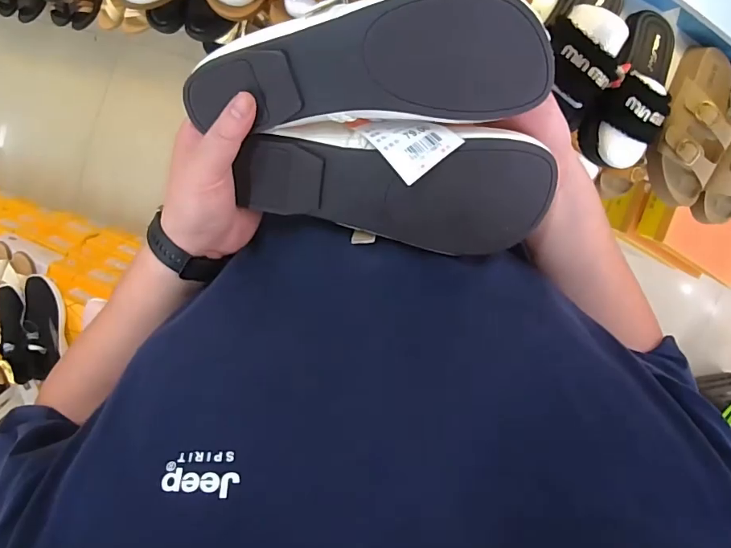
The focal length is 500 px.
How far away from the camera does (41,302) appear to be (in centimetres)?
97.3

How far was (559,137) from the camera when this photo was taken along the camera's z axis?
1.037 feet

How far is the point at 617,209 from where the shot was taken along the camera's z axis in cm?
115.1

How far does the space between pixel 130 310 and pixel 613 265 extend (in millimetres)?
381

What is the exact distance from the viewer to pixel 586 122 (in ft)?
1.912

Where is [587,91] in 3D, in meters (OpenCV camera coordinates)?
(0.274, -0.221, 0.534)

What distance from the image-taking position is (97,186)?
1622mm

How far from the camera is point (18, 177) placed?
1588 millimetres

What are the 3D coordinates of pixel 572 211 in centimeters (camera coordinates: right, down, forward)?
(15.6, -4.6, 34.6)

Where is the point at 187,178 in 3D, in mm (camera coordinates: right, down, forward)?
(-112, -61, 296)

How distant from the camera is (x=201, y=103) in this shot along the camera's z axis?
276 mm

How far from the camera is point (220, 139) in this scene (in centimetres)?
27.6

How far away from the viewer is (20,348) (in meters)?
0.942

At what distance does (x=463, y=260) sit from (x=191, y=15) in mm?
793
